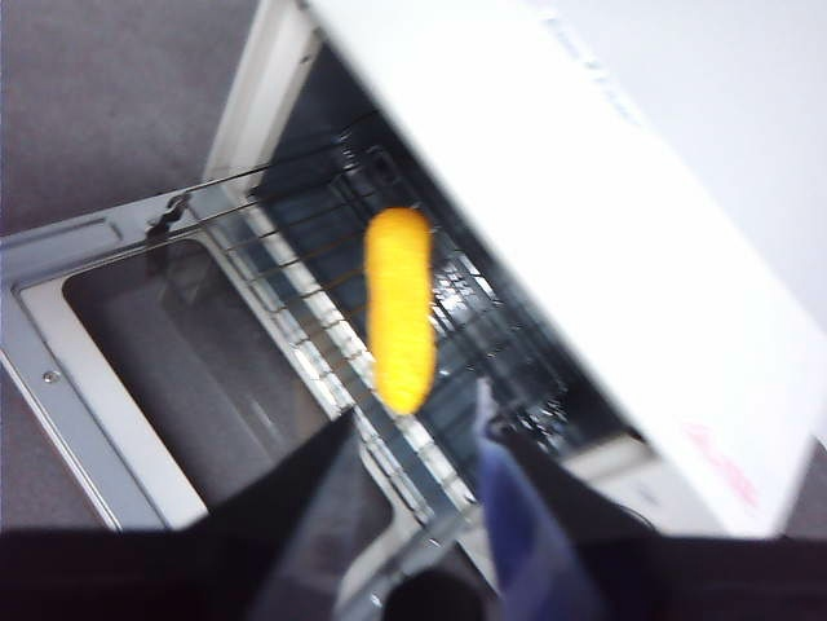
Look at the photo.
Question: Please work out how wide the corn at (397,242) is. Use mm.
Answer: 36

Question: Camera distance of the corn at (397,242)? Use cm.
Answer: 34.2

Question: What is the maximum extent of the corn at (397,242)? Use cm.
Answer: 12.5

